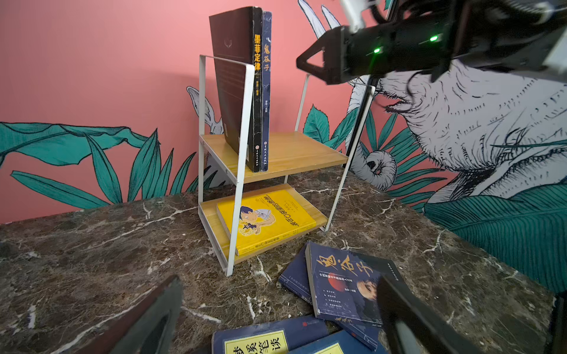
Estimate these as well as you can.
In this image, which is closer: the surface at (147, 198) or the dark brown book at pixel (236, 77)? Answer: dark brown book at pixel (236, 77)
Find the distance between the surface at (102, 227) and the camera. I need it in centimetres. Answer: 44.7
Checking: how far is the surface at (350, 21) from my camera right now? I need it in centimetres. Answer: 26.9
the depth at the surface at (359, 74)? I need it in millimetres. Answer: 288
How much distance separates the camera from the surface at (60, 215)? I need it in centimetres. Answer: 45.5
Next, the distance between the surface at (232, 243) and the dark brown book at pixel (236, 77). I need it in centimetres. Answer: 26.1
